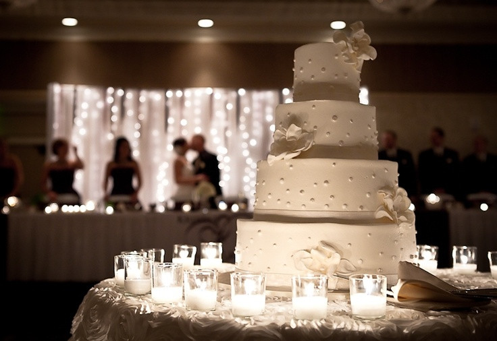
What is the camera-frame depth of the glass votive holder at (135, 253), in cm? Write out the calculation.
Edge pixels: (121, 252), (147, 254)
Physical size across the view ≈ 12.0 cm
Size in pixels = √((147 - 121)² + (254 - 252)²) = 26 px
Focal length ≈ 600 px
Depth = focal length · physical size / size in pixels = 600 · 12.0 / 26 = 276.9 cm
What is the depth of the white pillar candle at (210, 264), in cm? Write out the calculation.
Edge pixels: (200, 263), (222, 263)
Physical size across the view ≈ 11.7 cm
Size in pixels = 222 - 200 = 22 px
Depth = focal length · physical size / size in pixels = 600 · 11.7 / 22 = 319.1 cm
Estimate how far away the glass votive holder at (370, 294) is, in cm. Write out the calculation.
Edge pixels: (368, 273), (368, 320)
Physical size across the view ≈ 15.5 cm
Size in pixels = 320 - 273 = 47 px
Depth = focal length · physical size / size in pixels = 600 · 15.5 / 47 = 197.9 cm
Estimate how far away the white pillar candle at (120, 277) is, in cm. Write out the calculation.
Edge pixels: (121, 268), (121, 287)
Physical size across the view ≈ 8.0 cm
Size in pixels = 287 - 268 = 19 px
Depth = focal length · physical size / size in pixels = 600 · 8.0 / 19 = 252.6 cm
